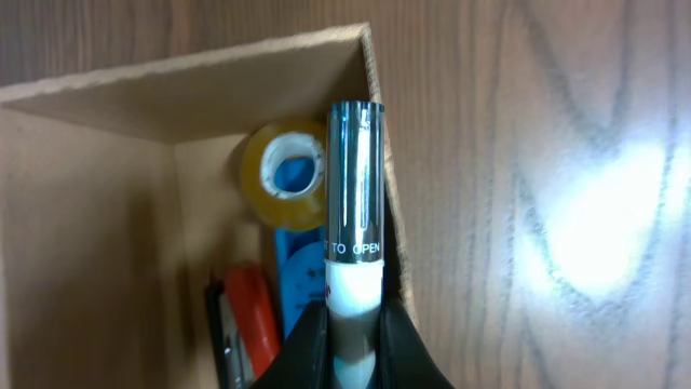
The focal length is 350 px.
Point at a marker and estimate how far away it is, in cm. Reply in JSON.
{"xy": [353, 244], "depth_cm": 7.9}
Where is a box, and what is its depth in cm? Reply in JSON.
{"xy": [125, 219], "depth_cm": 17.4}
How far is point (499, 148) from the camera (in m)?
0.193
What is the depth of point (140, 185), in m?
0.187
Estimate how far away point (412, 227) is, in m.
0.199
